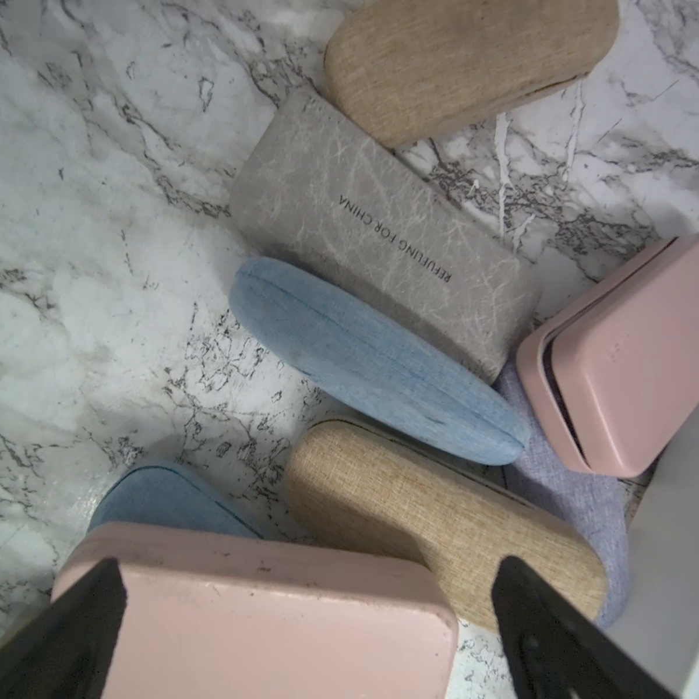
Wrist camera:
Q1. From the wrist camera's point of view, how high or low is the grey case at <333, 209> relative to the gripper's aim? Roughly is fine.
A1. Move 6cm up.

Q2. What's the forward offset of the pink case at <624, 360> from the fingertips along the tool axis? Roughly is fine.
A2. That'd be 9cm.

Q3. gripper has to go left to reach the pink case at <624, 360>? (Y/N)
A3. N

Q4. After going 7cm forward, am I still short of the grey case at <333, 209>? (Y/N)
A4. Y

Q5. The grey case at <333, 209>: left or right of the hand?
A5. Confirmed: right.

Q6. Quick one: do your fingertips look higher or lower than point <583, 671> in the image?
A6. The fingertips are higher in the image.

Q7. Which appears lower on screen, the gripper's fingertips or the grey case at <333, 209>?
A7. In the picture, the gripper's fingertips appear lower than the grey case at <333, 209>.

